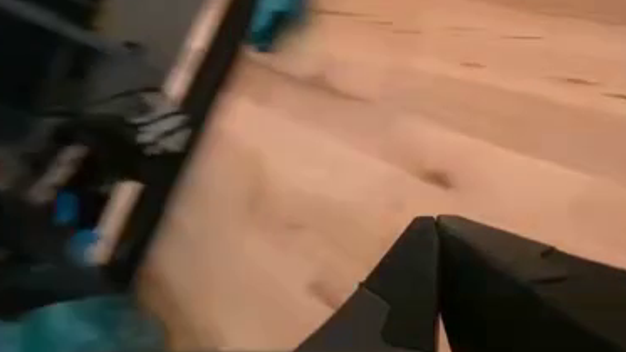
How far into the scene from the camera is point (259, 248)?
569 mm

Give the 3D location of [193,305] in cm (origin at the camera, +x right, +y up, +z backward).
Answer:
(-12.8, -14.2, -62.8)

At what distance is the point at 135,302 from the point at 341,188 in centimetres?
36.2

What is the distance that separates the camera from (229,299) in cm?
57.8

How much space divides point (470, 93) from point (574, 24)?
0.093 meters

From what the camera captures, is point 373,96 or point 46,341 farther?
point 46,341

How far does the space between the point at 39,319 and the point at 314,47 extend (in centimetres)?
42.2

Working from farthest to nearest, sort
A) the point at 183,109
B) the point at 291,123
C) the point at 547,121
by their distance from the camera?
the point at 183,109, the point at 291,123, the point at 547,121

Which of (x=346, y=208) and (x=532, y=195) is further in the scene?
(x=346, y=208)

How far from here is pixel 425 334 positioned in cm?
6.4

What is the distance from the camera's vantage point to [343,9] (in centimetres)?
59.1

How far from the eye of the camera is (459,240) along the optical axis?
89 millimetres

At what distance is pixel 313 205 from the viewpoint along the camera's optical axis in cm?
52.4

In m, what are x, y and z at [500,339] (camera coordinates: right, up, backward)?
(0.021, -0.018, -0.060)

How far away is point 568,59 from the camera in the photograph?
35.8cm

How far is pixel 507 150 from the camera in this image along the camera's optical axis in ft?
1.229

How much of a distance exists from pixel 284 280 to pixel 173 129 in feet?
1.071

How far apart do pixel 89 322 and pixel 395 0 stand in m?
0.478

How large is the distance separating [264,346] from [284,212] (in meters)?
0.127

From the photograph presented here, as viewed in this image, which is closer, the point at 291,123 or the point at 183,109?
the point at 291,123

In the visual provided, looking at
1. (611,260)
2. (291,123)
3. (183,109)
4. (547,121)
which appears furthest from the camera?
(183,109)

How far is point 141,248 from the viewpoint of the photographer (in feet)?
2.533

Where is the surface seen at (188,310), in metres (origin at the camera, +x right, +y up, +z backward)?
(-0.134, -0.148, -0.633)
